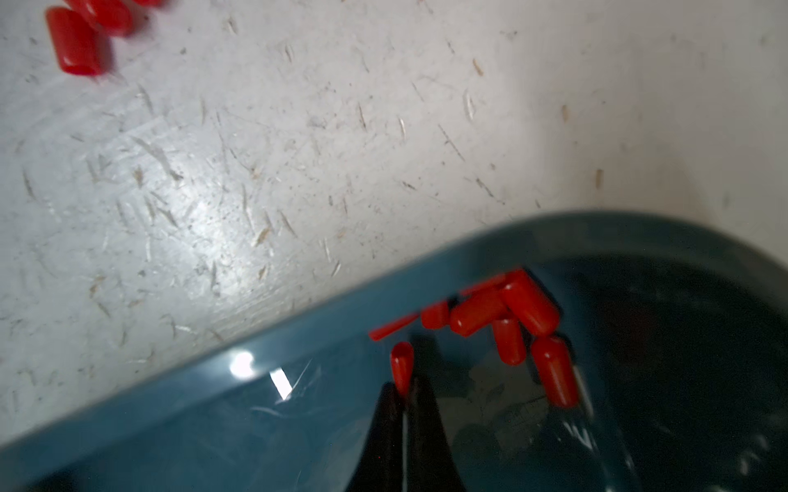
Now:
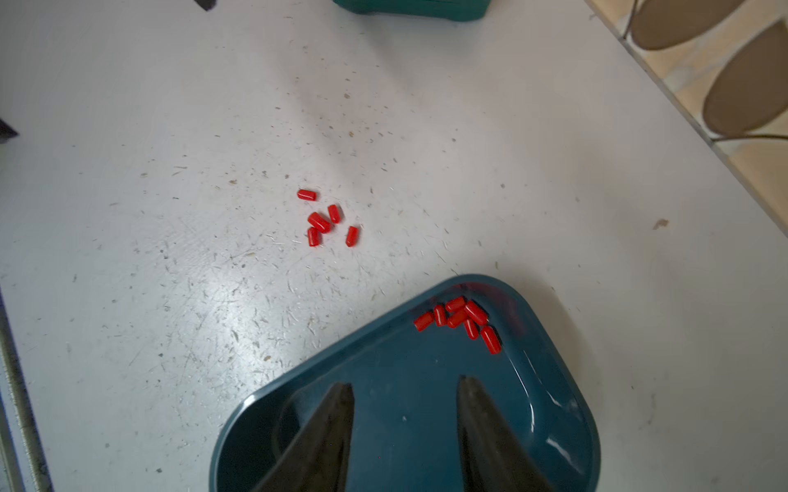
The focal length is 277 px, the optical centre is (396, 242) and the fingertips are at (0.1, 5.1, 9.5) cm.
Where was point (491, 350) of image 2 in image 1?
[554, 398]
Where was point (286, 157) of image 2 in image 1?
out of view
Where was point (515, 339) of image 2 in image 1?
[618, 375]
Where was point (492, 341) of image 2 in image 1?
[559, 376]
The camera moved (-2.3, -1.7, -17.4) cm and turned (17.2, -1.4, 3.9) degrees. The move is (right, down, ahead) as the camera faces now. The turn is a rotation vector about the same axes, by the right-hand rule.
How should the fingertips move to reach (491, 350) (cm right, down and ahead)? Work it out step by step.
Same point in image 1: (554, 398)
Lens distortion: small
Without the rotation = (554, 398) rotated by (-17.2, 1.4, -3.9) degrees = (623, 523)
Disparity in y = 523 - 350 = 173 px
Pixels from centre = 523 - 242 = 281 px
Depth = (focal length · move down - pixels from centre · move ahead) / disparity = (277 · (-1.7) - 281 · (-17.4)) / 173 = (-470.9 - (-4889.4)) / 173 = 4418.5 / 173 = 25.5 cm
Right of the camera ≈ 8.7 cm
Down from the camera ≈ 9.3 cm
From the fingertips = (right, down, depth) - fingertips = (8.7, 9.3, 25.5) - (0.1, 5.1, 9.5) = (8.6, 4.2, 16.0) cm
Between the fingers? no
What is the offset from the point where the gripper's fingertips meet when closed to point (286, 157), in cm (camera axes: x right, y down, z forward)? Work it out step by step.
Same point in image 1: out of view, so can't triangulate
Depth by eye ≈ 29.6 cm
Right of the camera ≈ -11.9 cm
Down from the camera ≈ -8.5 cm
From the fingertips = (right, down, depth) - fingertips = (-11.9, -8.5, 29.6) - (0.1, 5.1, 9.5) = (-12.0, -13.6, 20.1) cm
Between the fingers? no
